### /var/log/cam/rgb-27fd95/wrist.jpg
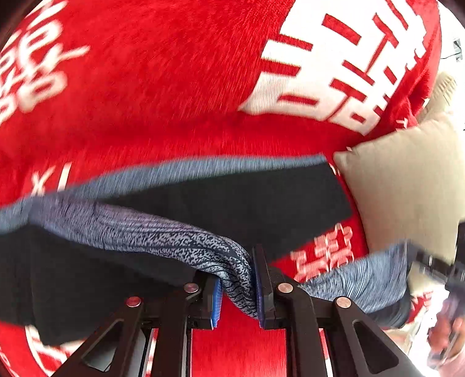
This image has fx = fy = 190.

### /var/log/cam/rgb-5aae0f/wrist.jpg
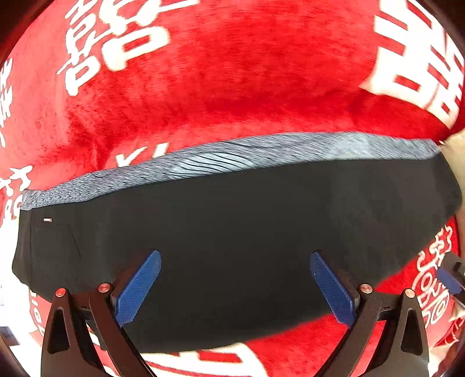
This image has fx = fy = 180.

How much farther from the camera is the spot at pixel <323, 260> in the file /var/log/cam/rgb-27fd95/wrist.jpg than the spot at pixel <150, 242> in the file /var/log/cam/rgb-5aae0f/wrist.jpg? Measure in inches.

3.8 in.

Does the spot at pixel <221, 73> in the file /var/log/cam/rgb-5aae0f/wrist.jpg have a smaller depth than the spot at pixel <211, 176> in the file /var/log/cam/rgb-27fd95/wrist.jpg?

Yes.

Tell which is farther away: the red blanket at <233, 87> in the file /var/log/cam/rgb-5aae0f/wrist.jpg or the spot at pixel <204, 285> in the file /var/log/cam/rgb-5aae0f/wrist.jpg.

The red blanket at <233, 87> in the file /var/log/cam/rgb-5aae0f/wrist.jpg.

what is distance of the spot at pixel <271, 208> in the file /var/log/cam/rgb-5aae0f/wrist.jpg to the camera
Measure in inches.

6.4 in.

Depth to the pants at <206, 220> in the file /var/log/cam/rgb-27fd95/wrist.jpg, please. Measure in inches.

9.7 in.

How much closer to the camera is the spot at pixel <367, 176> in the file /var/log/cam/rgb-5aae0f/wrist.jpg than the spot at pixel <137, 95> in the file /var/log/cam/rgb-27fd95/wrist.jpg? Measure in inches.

1.8 in.

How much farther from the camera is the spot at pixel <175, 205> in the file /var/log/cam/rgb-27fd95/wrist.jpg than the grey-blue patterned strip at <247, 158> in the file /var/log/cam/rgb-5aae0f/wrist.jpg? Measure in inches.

2.8 in.

